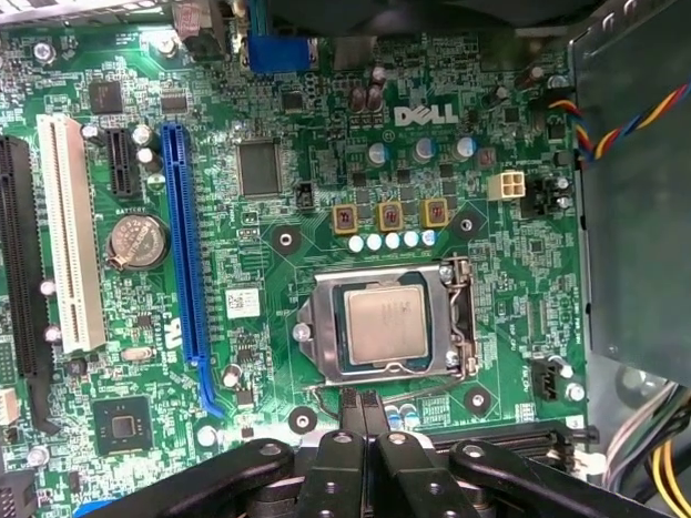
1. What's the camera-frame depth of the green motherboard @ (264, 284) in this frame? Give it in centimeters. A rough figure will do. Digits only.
18
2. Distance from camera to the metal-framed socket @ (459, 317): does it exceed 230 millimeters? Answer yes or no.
No.
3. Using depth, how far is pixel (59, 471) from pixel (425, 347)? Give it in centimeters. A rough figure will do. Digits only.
16
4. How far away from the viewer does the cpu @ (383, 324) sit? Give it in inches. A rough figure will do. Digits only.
7
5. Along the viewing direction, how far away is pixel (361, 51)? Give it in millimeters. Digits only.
168
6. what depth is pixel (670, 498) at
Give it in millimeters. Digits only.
165
